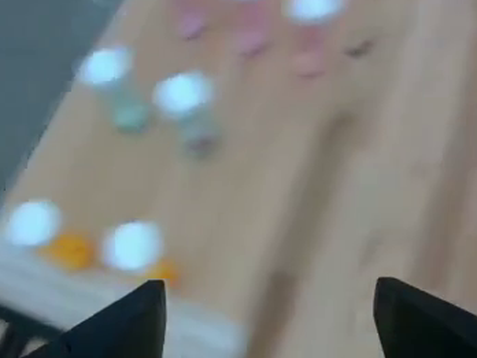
Looking at the picture, what's the actual width of the white round cap at (x=34, y=220) (centimeters)? 2.8 centimeters
